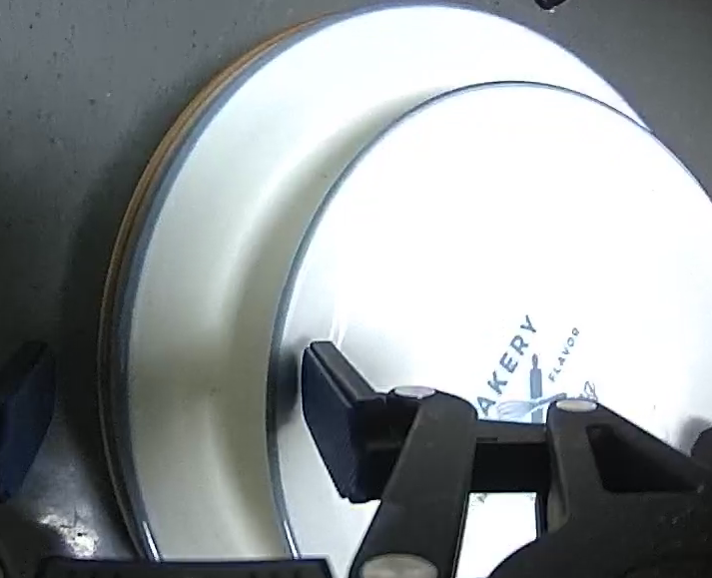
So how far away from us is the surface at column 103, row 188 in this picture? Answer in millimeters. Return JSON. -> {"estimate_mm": 190}
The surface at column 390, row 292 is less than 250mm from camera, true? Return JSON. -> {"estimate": true}
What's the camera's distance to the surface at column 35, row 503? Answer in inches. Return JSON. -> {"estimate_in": 6.8}
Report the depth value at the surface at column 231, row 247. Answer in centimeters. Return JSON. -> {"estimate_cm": 15.5}
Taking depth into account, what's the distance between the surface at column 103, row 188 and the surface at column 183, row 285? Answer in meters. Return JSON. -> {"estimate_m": 0.058}
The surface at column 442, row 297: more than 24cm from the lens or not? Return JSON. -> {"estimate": false}
